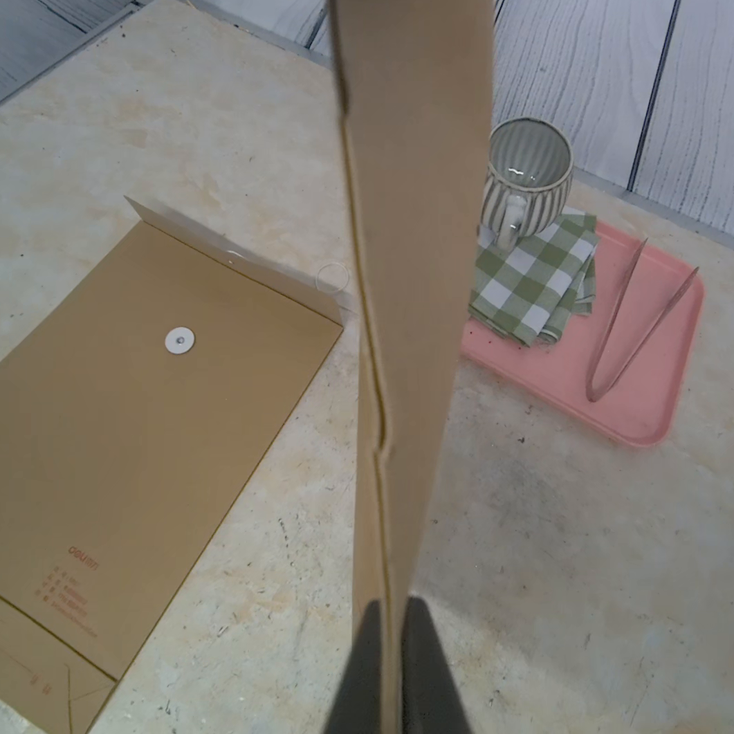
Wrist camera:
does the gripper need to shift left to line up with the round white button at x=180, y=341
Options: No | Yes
Yes
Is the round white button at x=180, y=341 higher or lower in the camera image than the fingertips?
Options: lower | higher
higher
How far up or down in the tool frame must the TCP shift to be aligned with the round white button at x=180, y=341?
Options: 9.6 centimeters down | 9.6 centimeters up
9.6 centimeters down
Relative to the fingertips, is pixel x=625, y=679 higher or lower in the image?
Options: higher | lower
lower
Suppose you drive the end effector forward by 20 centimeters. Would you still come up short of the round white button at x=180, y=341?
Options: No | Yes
Yes
